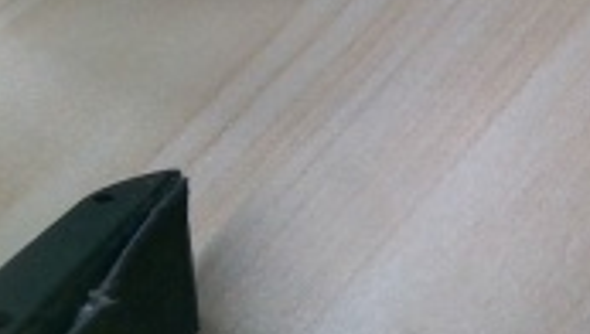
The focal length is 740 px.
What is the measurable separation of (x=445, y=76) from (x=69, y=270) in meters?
0.075

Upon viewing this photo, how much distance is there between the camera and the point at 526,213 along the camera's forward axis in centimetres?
11.2

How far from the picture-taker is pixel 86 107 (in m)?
0.135

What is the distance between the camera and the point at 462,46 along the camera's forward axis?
5.06 inches

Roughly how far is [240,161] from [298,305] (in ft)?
0.088

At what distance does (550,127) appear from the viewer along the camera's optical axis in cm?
11.8

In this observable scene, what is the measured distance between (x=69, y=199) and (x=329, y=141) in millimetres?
43

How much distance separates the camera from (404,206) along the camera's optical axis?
11.6 cm

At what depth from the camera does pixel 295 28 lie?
136 mm

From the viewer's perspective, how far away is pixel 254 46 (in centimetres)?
13.6

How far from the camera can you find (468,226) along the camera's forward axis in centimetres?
11.3

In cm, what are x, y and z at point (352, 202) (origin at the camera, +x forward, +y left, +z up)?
(11.8, -1.0, -0.6)

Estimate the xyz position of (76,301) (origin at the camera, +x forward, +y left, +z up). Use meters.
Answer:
(0.072, 0.019, -0.012)

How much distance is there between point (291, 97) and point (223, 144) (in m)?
0.014

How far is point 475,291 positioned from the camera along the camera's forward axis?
108 millimetres

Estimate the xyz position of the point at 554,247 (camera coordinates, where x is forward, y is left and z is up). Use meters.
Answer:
(0.109, -0.040, -0.012)

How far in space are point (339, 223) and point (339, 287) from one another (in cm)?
1.1

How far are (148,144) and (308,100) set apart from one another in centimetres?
2.8
